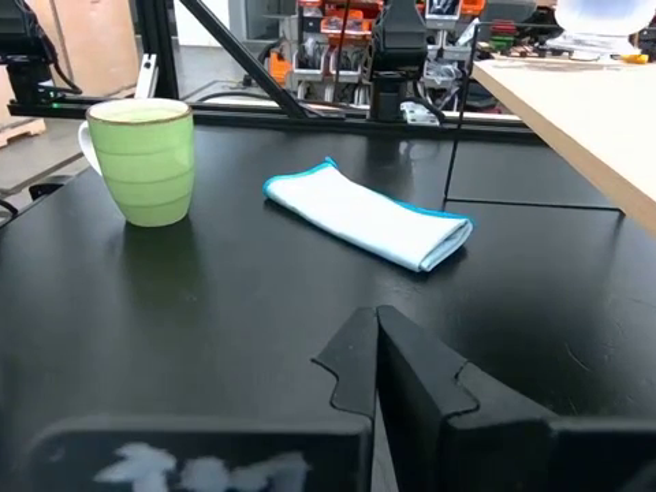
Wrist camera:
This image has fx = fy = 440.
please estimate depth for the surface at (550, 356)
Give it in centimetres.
30 centimetres
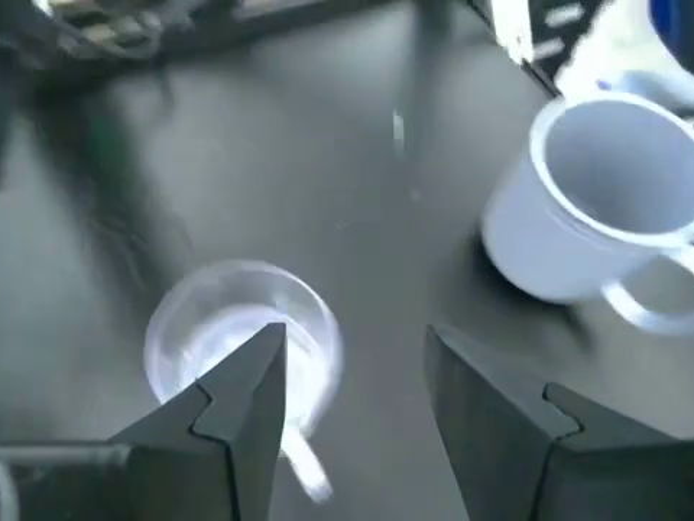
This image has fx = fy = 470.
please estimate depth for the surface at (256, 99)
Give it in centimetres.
35 centimetres
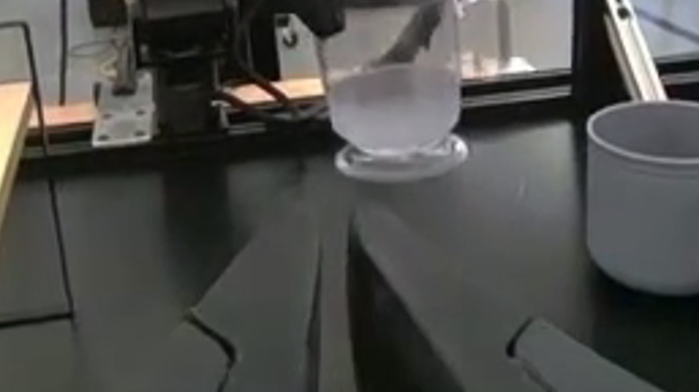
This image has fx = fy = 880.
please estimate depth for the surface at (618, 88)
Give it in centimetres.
78 centimetres
